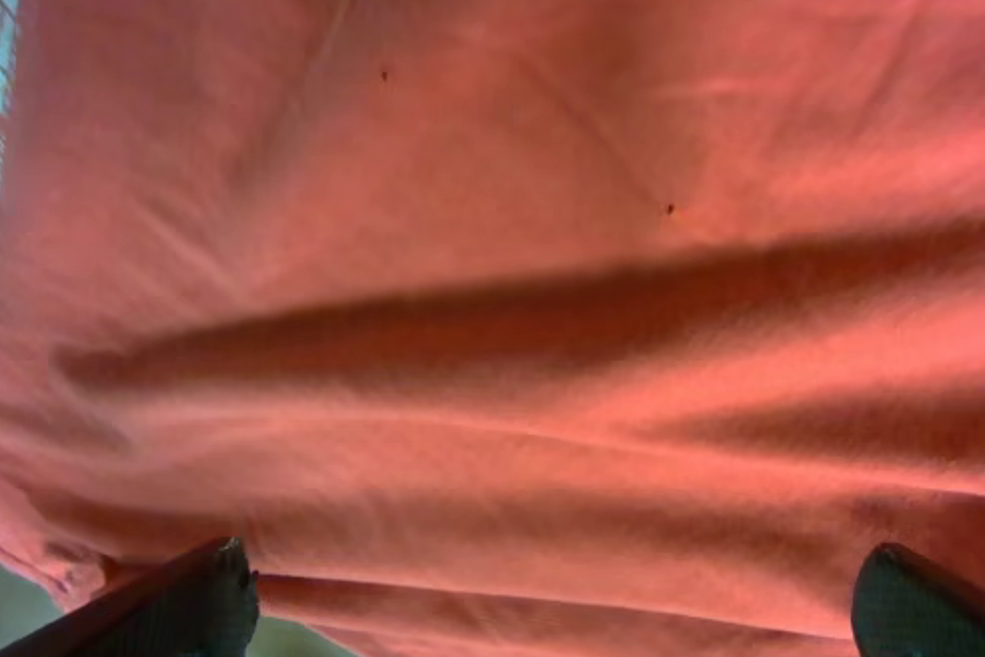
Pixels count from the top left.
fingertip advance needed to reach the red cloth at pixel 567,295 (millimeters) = 80
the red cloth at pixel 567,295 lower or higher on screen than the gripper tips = higher
